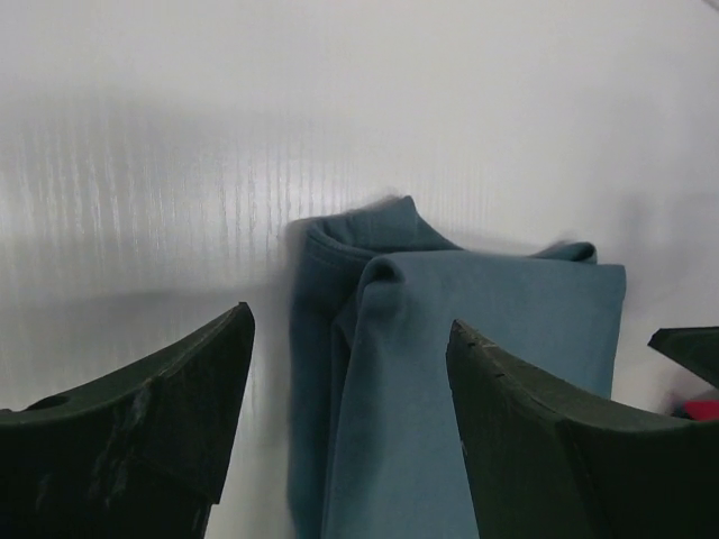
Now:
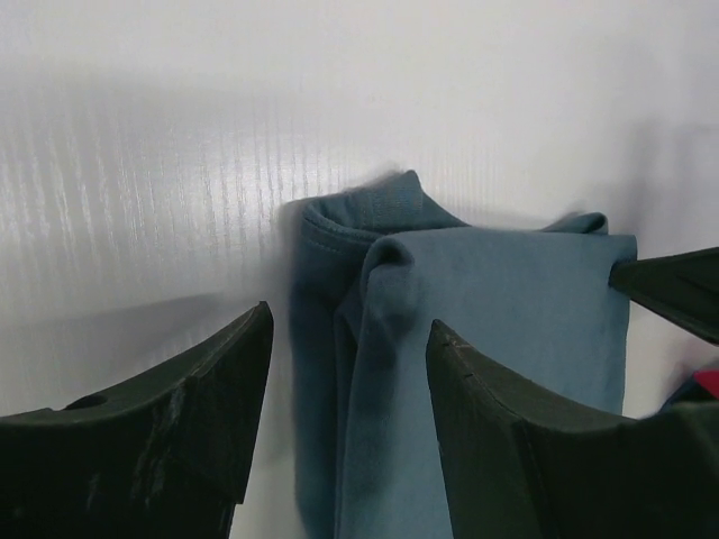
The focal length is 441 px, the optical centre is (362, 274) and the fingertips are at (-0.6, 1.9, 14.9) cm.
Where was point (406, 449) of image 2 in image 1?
[390, 450]
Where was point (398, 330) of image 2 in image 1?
[388, 341]
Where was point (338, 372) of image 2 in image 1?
[332, 377]
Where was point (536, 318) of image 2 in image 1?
[521, 338]
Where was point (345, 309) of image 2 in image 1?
[341, 319]
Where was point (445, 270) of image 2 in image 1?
[435, 288]
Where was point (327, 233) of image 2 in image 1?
[328, 249]
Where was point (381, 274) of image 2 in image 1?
[374, 289]
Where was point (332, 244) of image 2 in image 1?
[332, 260]
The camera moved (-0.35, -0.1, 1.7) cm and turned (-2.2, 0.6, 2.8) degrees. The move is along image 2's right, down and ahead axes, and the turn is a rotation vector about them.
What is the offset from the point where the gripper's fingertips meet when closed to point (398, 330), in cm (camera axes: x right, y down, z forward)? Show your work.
In image 1: (388, 341)
Lens distortion: small, but there's too little parallax to triangulate reliably
Depth ≈ 16.2 cm
Right of the camera = (x − centre x) × depth ÷ focal length = (398 − 362) × 16.2 ÷ 441 = 1.3 cm
Down from the camera = (y − centre y) × depth ÷ focal length = (330 − 274) × 16.2 ÷ 441 = 2.1 cm
Offset = (right, down, depth) − fingertips = (1.3, 2.1, 16.2) − (-0.6, 1.9, 14.9) = (1.9, 0.2, 1.3) cm
Would closing now pinch that exact spot? maybe
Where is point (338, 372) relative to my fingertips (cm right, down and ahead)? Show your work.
In image 1: (332, 377)
Lens distortion: small
Without the rotation = (332, 377) rotated by (2.2, -0.6, -2.8) degrees = (332, 361)
Parallax in y = 361 − 372 = -11 px
Pixels from centre = 361 − 274 = 87 px
Depth = (focal length × move down − pixels from centre × move ahead) ÷ parallax = (441 × (-0.1) − 87 × 1.7) ÷ (-11) = (-44.1 − 147.9) ÷ (-11) = -192 ÷ (-11) = 17.5 cm
Right of the camera = (x − centre x) × depth ÷ focal length = (338 − 362) × 17.5 ÷ 441 = -1.0 cm
Down from the camera = (y − centre y) × depth ÷ focal length = (372 − 274) × 17.5 ÷ 441 = 3.9 cm
Offset = (right, down, depth) − fingertips = (-1.0, 3.9, 17.5) − (-0.6, 1.9, 14.9) = (-0.4, 2.0, 2.6) cm
Would closing now pinch that exact spot? no
